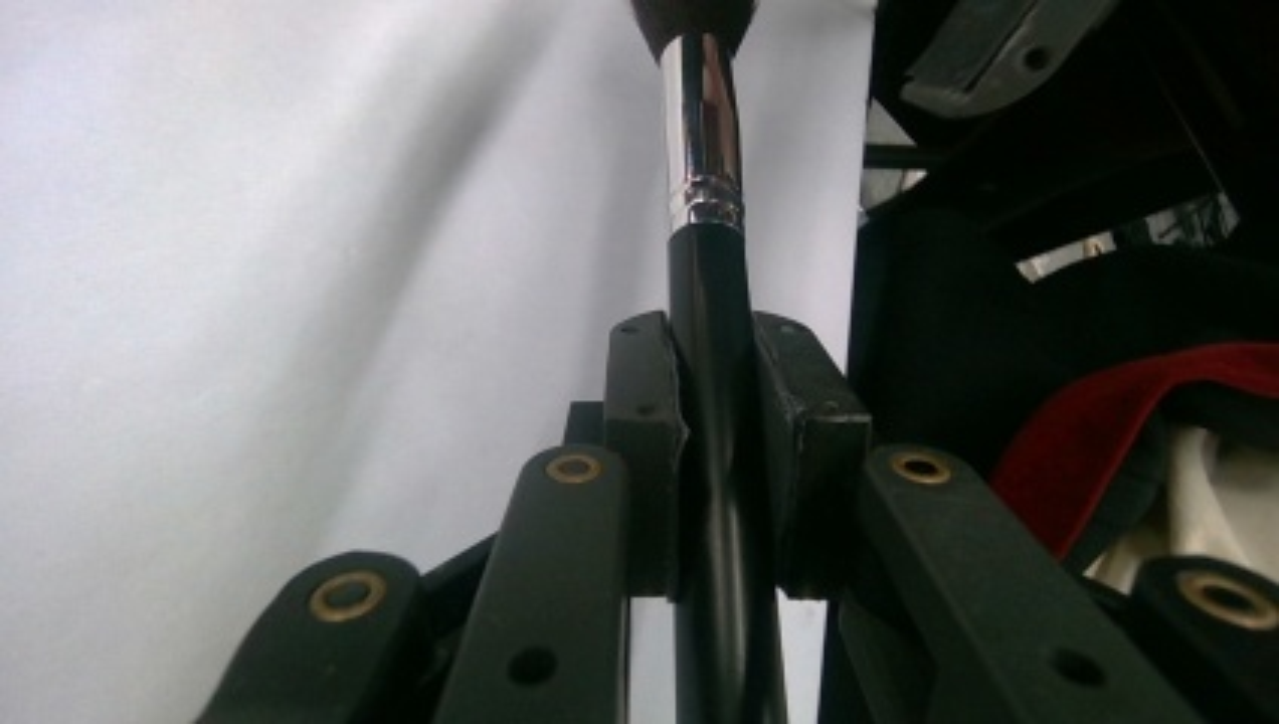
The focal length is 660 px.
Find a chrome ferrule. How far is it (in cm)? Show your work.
Position in the image: (704, 146)
Endpoints: (669, 136), (738, 132)
Apparent span = sqrt((738 - 669)**2 + (136 - 132)**2) = 69 px
True span ~ 1.1 cm
Distance = focal length * true span / apparent span = 660 * 1.1 / 69 = 10.5 cm
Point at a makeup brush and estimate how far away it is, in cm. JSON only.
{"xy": [731, 689], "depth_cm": 7.5}
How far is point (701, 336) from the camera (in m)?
0.086
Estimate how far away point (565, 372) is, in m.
0.154
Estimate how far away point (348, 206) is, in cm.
13.5
